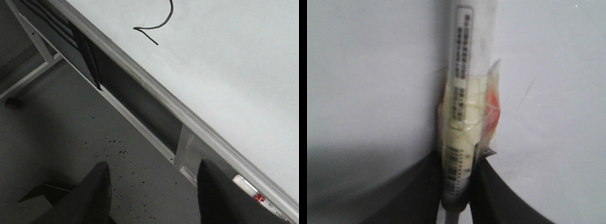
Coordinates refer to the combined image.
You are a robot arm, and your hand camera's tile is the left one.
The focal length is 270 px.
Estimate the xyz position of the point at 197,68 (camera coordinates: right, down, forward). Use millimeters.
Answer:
(50, -45, 283)

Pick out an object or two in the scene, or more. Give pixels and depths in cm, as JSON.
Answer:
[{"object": "speckled floor", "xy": [137, 195], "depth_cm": 110.0}]

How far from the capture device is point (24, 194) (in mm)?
1113

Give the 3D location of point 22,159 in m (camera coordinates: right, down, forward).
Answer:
(-0.537, 0.200, 1.174)

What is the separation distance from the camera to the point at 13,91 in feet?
4.108

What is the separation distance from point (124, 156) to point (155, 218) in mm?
275

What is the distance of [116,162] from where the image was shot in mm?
1156

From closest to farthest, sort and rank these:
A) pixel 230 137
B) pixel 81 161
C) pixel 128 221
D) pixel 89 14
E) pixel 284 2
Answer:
pixel 284 2 → pixel 230 137 → pixel 89 14 → pixel 128 221 → pixel 81 161

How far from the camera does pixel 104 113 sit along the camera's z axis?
1.236 metres

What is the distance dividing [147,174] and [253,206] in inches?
42.47

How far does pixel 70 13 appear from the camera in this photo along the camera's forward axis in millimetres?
372

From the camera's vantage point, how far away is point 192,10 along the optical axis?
263mm

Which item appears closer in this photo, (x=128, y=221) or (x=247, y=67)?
(x=247, y=67)

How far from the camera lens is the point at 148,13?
0.976ft

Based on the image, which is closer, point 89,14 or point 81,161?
point 89,14

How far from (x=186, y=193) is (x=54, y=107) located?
69.3 cm

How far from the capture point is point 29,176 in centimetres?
114.2

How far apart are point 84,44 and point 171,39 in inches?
13.75
